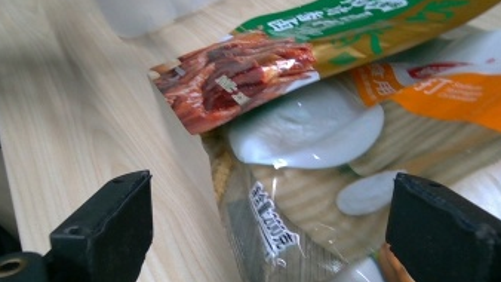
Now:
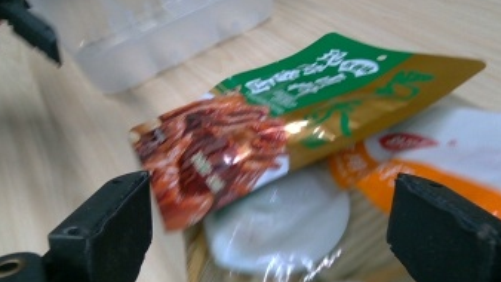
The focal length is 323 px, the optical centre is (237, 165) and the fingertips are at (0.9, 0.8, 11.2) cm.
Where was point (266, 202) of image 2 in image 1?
[294, 114]
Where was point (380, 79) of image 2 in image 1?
[410, 10]
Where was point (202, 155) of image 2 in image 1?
[226, 77]
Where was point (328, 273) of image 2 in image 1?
[364, 168]
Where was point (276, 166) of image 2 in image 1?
[306, 77]
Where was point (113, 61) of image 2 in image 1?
[133, 5]
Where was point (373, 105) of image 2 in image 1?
[405, 28]
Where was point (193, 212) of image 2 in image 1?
[220, 120]
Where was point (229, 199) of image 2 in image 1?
[258, 103]
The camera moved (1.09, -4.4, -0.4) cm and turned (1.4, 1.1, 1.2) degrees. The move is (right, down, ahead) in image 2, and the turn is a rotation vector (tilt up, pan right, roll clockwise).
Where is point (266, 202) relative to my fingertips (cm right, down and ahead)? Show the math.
Same point in image 1: (294, 114)
Lens distortion: small
Without the rotation = (294, 114) rotated by (-1.4, -1.1, -1.2) degrees = (286, 121)
Disparity in y = 121 - 202 = -81 px
Pixels from centre = 121 - 165 = -44 px
Depth = (focal length * move down - pixels from centre * move ahead) / disparity = (323 * (-4.4) - (-44) * (-0.4)) / (-81) = (-1421.2 - 17.6) / (-81) = -1438.8 / (-81) = 17.8 cm
Right of the camera = (x - centre x) * depth / focal length = (266 - 237) * 17.8 / 323 = 1.6 cm
Down from the camera = (y - centre y) * depth / focal length = (202 - 165) * 17.8 / 323 = 2.0 cm
Offset = (right, down, depth) - fingertips = (1.6, 2.0, 17.8) - (0.9, 0.8, 11.2) = (0.7, 1.2, 6.6) cm
Would closing now pinch that exact spot? no
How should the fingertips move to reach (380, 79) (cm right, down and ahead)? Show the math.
Same point in image 1: (410, 10)
Lens distortion: small
Without the rotation = (410, 10) rotated by (-1.4, -1.1, -1.2) degrees = (397, 18)
Disparity in y = 18 - 79 = -61 px
Pixels from centre = 18 - 165 = -147 px
Depth = (focal length * move down - pixels from centre * move ahead) / disparity = (323 * (-4.4) - (-147) * (-0.4)) / (-61) = (-1421.2 - 58.8) / (-61) = -1480 / (-61) = 24.3 cm
Right of the camera = (x - centre x) * depth / focal length = (380 - 237) * 24.3 / 323 = 10.8 cm
Down from the camera = (y - centre y) * depth / focal length = (79 - 165) * 24.3 / 323 = -6.5 cm
Offset = (right, down, depth) - fingertips = (10.8, -6.5, 24.3) - (0.9, 0.8, 11.2) = (9.9, -7.3, 13.1) cm
Would closing now pinch that exact spot? no
